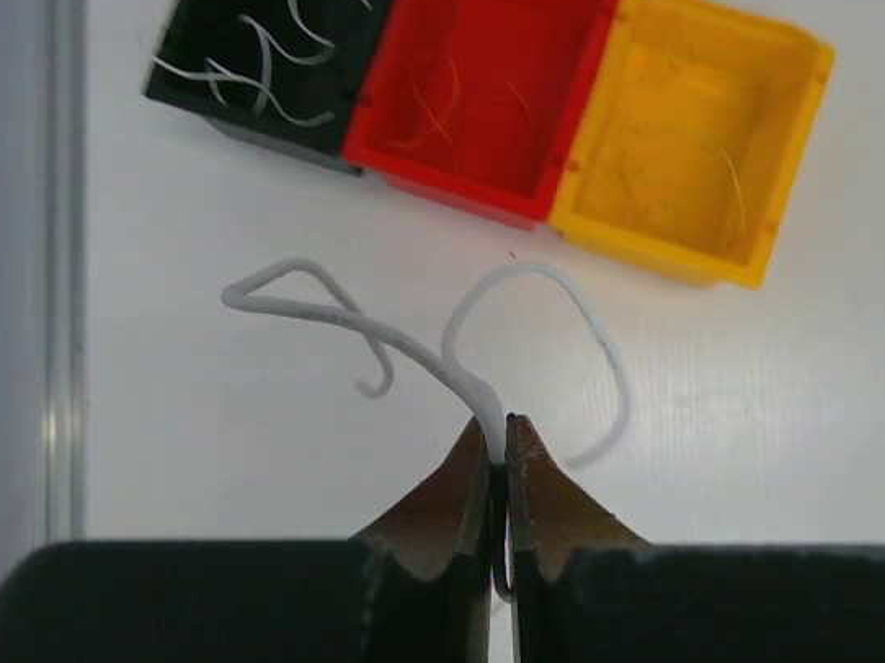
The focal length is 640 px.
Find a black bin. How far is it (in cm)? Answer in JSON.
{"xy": [204, 31], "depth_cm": 37.7}
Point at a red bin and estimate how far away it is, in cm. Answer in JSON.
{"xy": [456, 180], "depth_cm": 34.9}
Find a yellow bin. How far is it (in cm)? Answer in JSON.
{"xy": [667, 247], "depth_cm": 34.2}
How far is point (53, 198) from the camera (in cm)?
46.4
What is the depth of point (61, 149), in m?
0.46
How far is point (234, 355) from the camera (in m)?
0.43
